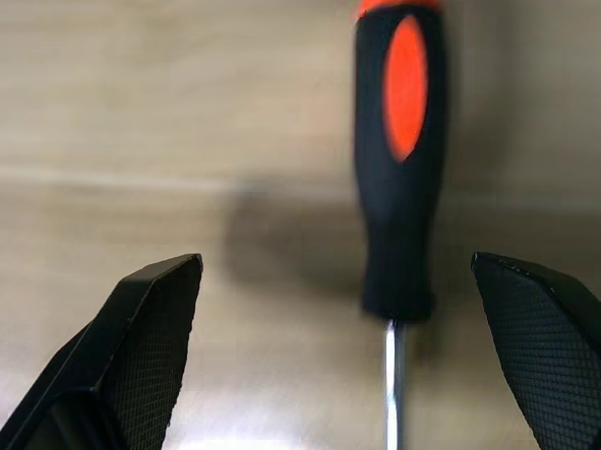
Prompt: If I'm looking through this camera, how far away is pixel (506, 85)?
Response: 0.107 metres.

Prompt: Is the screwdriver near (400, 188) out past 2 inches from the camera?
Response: Yes.

